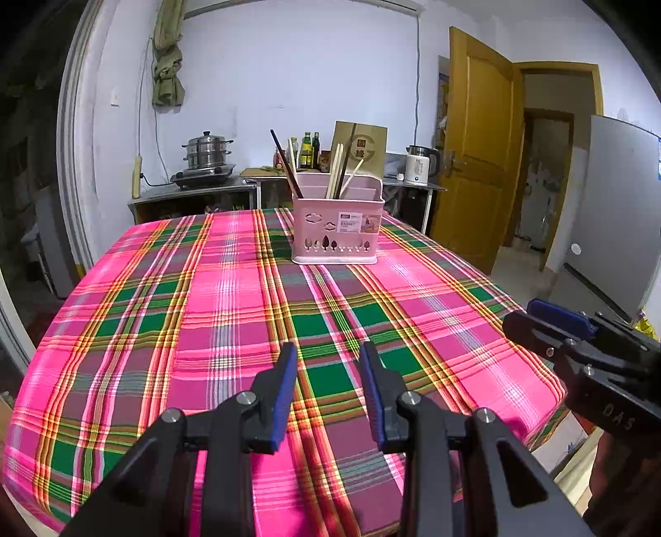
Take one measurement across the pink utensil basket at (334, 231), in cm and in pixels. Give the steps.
Physical size ≈ 13.9 cm
Edges: (294, 218), (381, 219)
Apparent size = √((381 - 294)² + (219 - 218)²) = 87 px
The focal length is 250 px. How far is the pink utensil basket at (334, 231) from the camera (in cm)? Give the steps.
Depth = focal length × physical size / apparent size = 250 × 13.9 / 87 = 39.9 cm
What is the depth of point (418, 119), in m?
1.530
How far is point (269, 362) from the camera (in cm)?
23.5
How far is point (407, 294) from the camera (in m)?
0.352
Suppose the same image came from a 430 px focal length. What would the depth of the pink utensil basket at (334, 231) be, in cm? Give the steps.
Depth = focal length × physical size / apparent size = 430 × 13.9 / 87 = 68.7 cm
